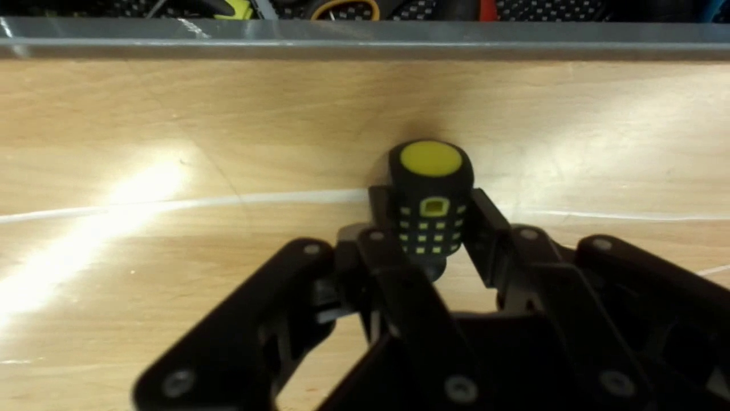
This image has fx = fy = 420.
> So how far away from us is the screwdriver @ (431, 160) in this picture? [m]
0.156 m
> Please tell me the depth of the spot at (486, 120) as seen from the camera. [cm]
16.9 cm
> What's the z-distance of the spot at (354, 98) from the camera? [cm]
16.2 cm
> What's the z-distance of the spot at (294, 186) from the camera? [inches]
7.1 in
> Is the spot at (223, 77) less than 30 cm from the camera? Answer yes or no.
Yes
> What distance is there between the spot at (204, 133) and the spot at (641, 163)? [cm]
18.4 cm
